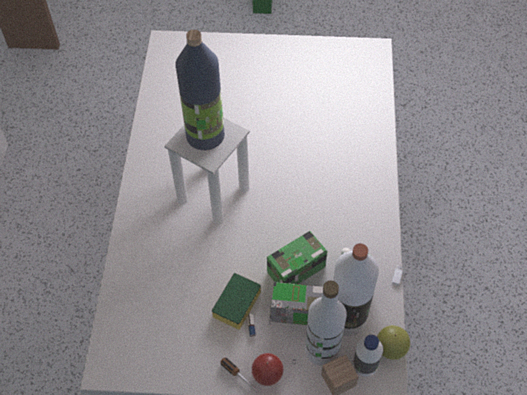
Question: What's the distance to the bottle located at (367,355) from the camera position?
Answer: Roughly 1.57 meters from the viewpoint.

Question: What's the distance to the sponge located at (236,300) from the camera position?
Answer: Roughly 1.71 meters from the viewpoint.

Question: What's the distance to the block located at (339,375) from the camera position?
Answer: Roughly 1.59 meters from the viewpoint.

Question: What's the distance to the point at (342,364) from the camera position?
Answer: Roughly 1.61 meters from the viewpoint.

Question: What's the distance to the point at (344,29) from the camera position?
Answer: Roughly 3.29 meters from the viewpoint.

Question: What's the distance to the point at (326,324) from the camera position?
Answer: Roughly 1.50 meters from the viewpoint.

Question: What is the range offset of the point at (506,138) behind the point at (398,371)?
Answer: By about 1.30 meters.

